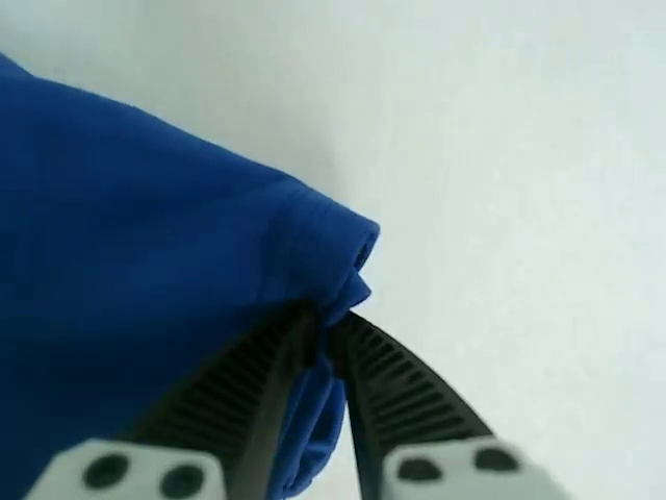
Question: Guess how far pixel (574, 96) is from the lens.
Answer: In camera coordinates, pixel (574, 96) has a depth of 5.8 inches.

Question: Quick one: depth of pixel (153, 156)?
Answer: The distance between the camera and pixel (153, 156) comes out to 5.2 inches.

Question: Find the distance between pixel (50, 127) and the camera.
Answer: Seen from the camera, pixel (50, 127) lies at a depth of 5.0 inches.

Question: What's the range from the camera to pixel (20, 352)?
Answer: The depth of pixel (20, 352) is 5.4 inches.

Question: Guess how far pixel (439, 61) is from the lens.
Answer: Looking through the camera, pixel (439, 61) is about 5.7 inches away.

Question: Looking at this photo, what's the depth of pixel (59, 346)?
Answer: Along the camera's viewing axis, pixel (59, 346) is 5.4 inches out.

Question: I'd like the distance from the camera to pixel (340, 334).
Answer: Pixel (340, 334) has a depth from the camera of 4.7 inches.

